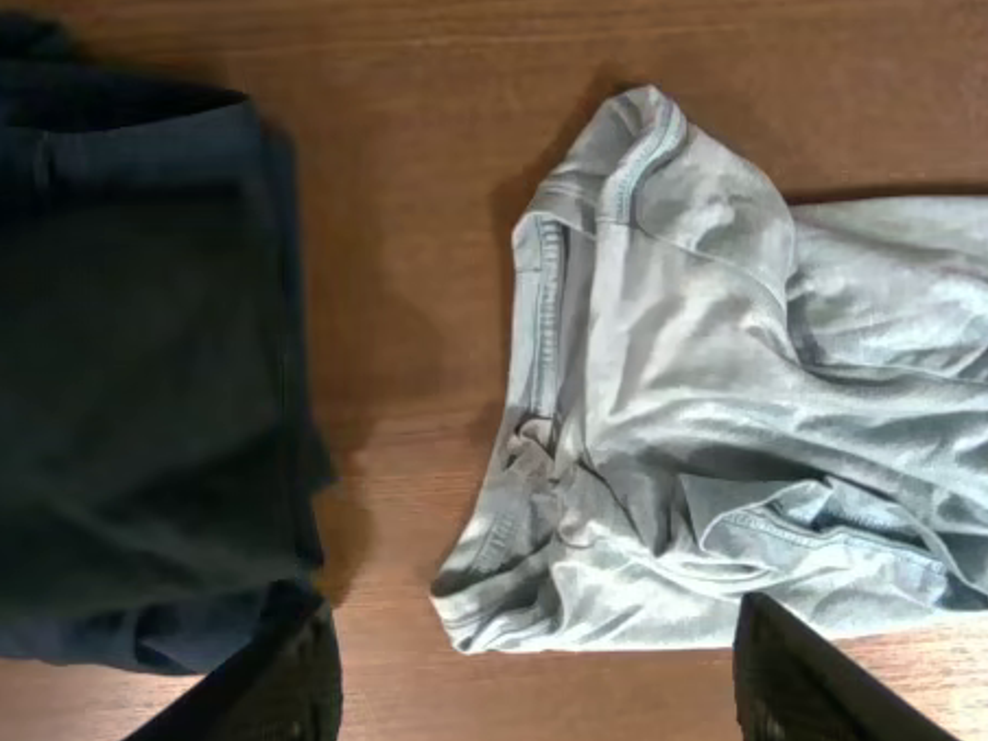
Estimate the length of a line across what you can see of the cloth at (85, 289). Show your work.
Actual size ≈ 23.4 cm
Edge pixels: (85, 62), (85, 661)
Size in the image = 661 − 62 = 599 px
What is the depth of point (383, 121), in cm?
29.1
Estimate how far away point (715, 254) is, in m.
0.272
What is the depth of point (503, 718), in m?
0.342
